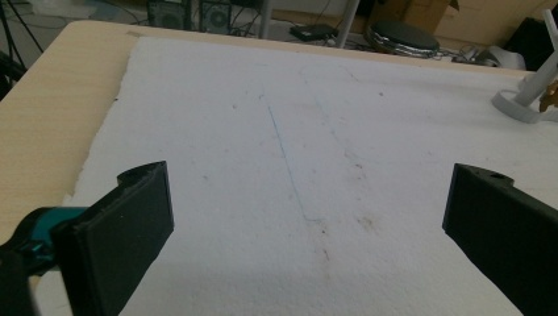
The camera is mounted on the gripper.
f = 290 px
Can you tell me which is farther away, point (427,202) or point (336,224)? Return JSON.

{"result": "point (427,202)"}

If you measured from the camera, would point (458,49) or point (544,102) be closer? Return JSON.

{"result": "point (544,102)"}

Give me the range from the camera to point (353,132). (Unit: millimeters) Return JSON.

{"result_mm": 271}

how far point (353,132) from point (502,63)
(Unit: millimeters) Return JSON.

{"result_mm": 2331}

